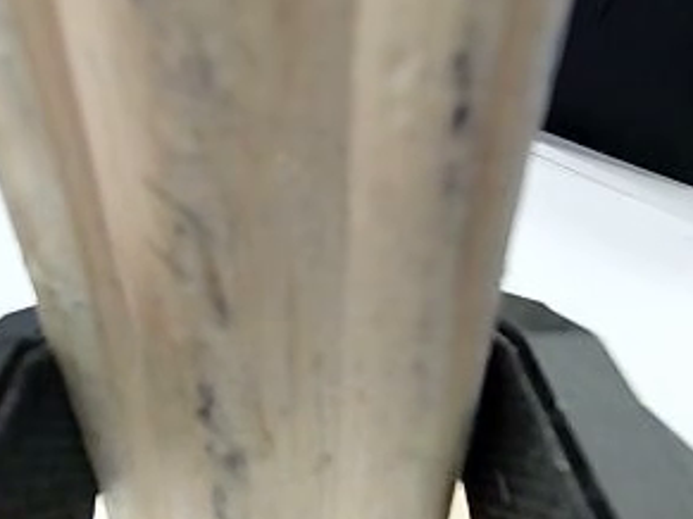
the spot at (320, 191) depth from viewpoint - 5.4 centimetres
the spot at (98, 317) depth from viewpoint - 6.3 centimetres
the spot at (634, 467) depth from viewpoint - 5.7 centimetres
